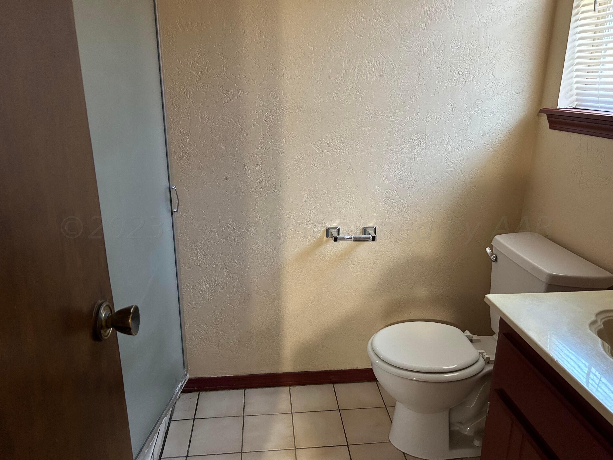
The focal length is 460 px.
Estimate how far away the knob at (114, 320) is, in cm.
80.1
